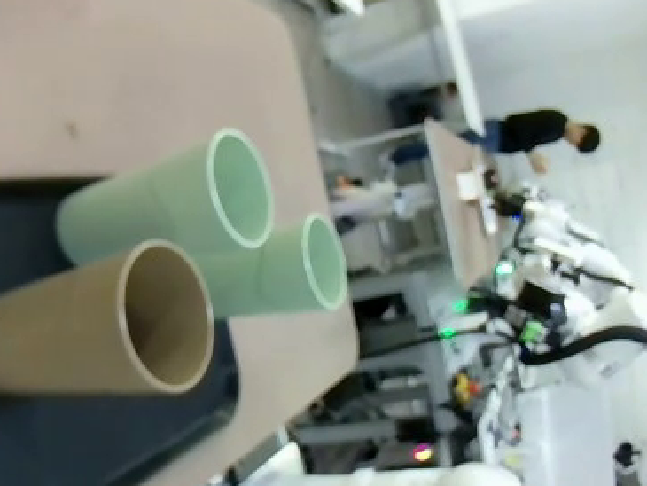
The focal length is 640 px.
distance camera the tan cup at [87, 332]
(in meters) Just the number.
0.30
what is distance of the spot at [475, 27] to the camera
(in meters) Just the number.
3.83
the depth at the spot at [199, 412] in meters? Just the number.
0.59
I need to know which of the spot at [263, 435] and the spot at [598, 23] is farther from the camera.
spot at [598, 23]
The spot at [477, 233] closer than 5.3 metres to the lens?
yes
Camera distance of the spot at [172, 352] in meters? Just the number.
0.36
